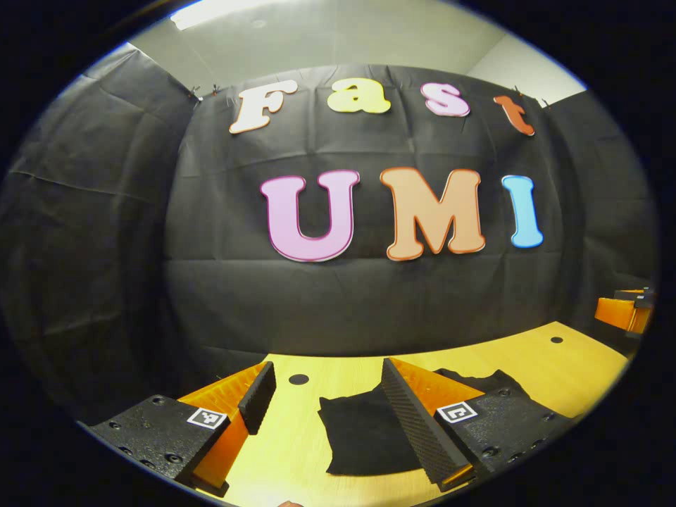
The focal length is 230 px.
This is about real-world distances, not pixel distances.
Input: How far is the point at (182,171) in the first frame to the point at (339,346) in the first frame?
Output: Approximately 971 millimetres
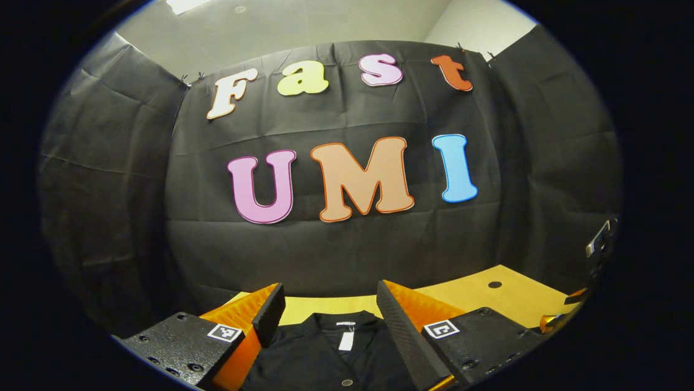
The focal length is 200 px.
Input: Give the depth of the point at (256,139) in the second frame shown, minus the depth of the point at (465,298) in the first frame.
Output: 92 millimetres
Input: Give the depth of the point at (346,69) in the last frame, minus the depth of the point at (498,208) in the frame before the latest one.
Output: 128 millimetres
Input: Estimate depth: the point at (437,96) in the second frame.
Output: Approximately 671 millimetres
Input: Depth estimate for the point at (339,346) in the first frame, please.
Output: Approximately 644 millimetres
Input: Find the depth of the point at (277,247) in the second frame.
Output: Approximately 669 millimetres
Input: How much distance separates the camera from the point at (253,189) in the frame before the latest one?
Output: Approximately 670 millimetres
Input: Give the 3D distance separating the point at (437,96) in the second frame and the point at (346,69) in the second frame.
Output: Approximately 433 millimetres
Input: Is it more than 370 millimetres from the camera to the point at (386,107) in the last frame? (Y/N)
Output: Y
